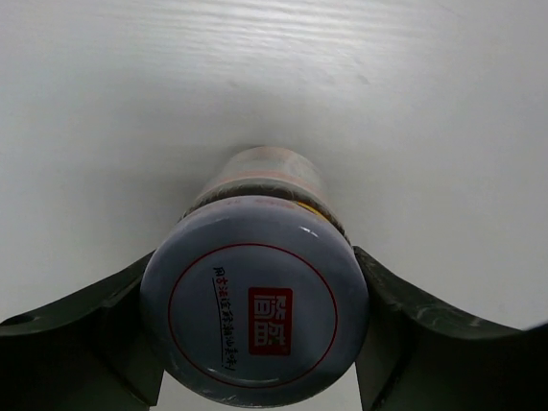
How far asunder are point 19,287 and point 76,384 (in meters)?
0.20

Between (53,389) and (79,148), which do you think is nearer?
(53,389)

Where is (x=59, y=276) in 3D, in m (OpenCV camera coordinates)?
(-0.131, 0.043, 0.228)

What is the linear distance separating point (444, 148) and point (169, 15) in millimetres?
166

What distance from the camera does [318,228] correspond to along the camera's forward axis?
9.2 centimetres

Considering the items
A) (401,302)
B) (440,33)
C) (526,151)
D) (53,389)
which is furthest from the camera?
(526,151)

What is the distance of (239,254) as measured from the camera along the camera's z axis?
3.56 inches

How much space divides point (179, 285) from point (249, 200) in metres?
0.03

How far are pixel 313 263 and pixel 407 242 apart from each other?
0.16m

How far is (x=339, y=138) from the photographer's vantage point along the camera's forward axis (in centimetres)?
21.2

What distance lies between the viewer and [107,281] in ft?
0.34

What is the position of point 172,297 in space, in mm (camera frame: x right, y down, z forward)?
(-26, 23, 95)

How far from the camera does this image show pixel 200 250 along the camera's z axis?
91 mm

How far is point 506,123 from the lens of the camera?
21.4 cm

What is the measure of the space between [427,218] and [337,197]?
59mm

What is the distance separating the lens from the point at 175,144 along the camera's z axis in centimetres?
20.8

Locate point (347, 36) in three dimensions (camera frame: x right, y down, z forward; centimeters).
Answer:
(3.8, -8.8, 19.6)

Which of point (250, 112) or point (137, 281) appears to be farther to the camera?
point (250, 112)

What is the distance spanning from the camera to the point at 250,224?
89 millimetres

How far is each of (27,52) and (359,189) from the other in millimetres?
190

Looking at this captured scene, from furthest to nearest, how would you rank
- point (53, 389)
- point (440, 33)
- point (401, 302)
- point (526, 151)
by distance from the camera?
point (526, 151) → point (440, 33) → point (401, 302) → point (53, 389)

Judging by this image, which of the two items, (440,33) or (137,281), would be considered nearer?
(137,281)

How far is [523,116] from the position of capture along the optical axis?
0.700ft
